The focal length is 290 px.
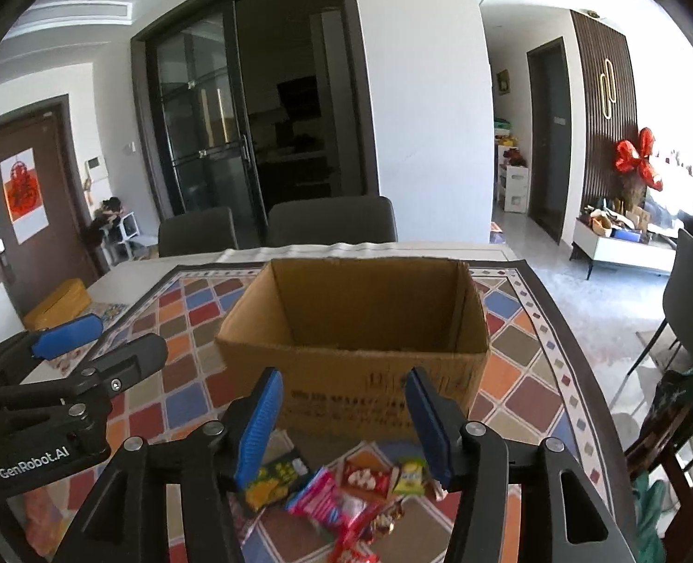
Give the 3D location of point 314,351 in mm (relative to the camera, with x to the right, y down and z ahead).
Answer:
(-24, 51, 205)

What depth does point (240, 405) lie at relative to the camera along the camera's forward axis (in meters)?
0.087

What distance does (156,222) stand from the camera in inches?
68.89

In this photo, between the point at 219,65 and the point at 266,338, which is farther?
the point at 219,65

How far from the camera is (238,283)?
63.5 cm

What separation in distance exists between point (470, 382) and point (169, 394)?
0.410 meters

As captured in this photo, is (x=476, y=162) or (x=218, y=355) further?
(x=476, y=162)

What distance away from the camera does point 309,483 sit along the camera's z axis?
0.700 ft

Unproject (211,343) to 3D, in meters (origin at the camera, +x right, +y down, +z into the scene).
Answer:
(-0.237, 0.106, 0.453)

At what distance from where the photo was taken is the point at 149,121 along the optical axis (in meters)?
1.405

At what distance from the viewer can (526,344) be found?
366 millimetres

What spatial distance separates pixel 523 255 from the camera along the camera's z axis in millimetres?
2129

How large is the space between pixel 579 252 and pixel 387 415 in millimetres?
2546

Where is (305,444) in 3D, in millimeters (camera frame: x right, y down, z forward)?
(-46, 181, 281)

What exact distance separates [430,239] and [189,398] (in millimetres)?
1377

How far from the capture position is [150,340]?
0.109 meters

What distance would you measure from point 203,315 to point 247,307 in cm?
31.2

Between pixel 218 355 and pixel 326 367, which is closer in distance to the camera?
pixel 326 367

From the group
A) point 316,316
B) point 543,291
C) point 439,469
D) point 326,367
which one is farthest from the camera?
point 543,291

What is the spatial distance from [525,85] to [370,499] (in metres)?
3.863

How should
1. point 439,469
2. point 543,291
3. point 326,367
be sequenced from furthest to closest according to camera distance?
point 543,291 > point 326,367 > point 439,469

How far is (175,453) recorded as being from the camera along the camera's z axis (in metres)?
0.061

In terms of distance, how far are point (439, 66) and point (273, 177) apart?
9.024 feet
